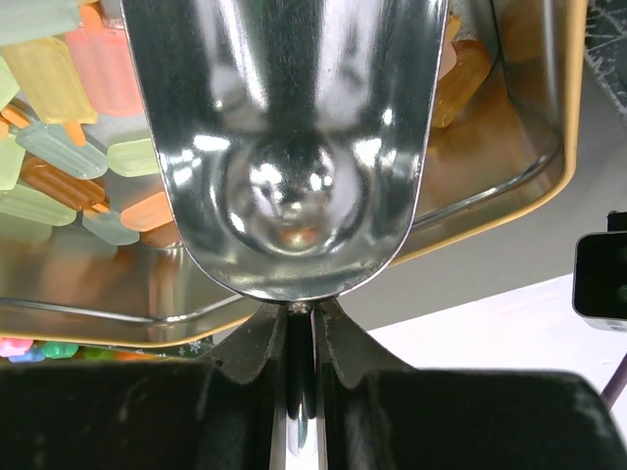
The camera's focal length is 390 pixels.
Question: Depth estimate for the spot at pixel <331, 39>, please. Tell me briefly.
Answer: Roughly 7.7 cm from the viewpoint.

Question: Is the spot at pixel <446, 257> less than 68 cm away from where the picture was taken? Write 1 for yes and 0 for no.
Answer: 1

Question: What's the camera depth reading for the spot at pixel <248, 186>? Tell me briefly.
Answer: Its depth is about 9.0 cm.

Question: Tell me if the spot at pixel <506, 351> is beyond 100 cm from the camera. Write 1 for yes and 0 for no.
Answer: 0

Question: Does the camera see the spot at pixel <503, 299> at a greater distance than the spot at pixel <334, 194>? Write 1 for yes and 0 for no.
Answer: 1

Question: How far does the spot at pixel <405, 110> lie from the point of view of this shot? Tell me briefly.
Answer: The spot at pixel <405, 110> sits about 8.7 cm away.

